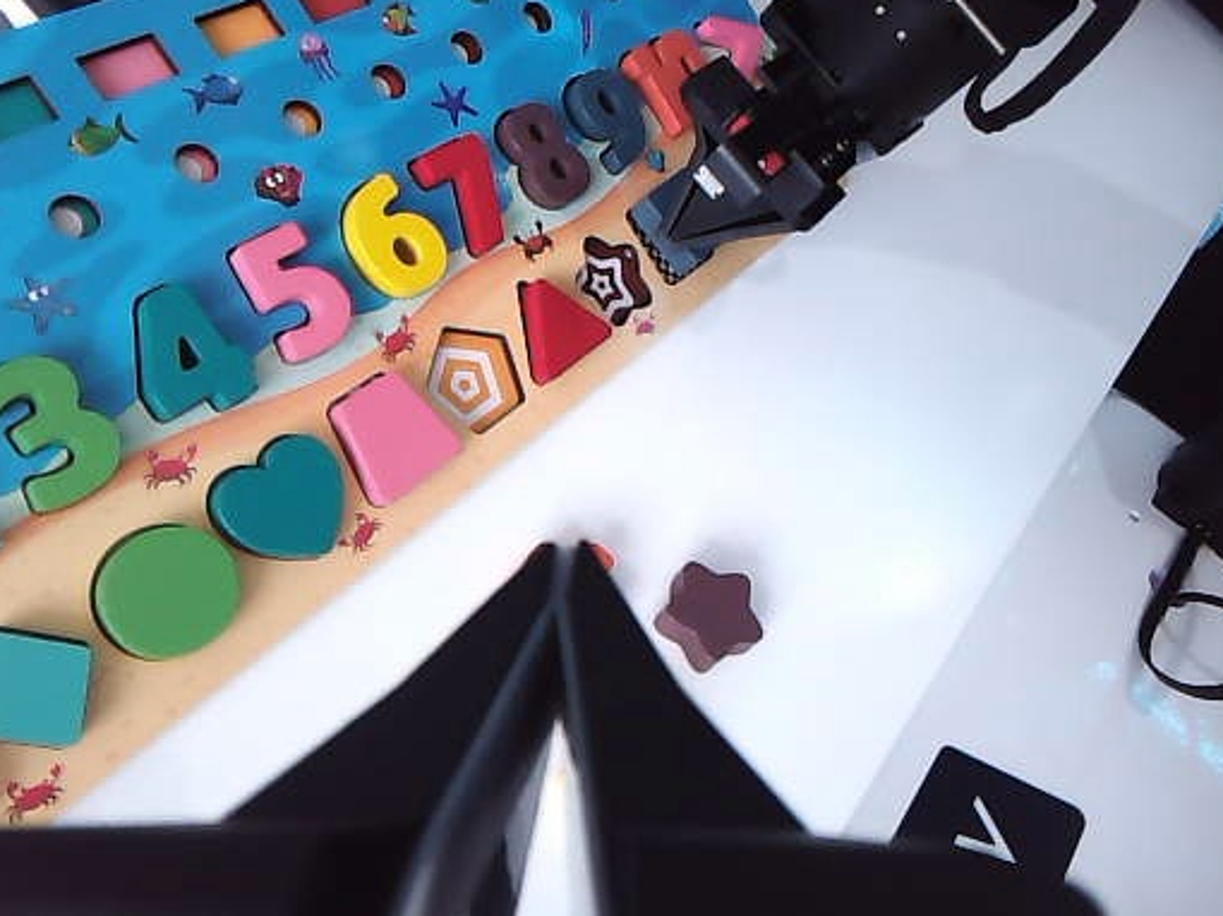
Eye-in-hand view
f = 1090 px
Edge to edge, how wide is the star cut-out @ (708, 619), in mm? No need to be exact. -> 34 millimetres
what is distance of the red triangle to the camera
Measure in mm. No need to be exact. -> 403 millimetres
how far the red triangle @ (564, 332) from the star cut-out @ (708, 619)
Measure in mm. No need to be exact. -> 117 millimetres
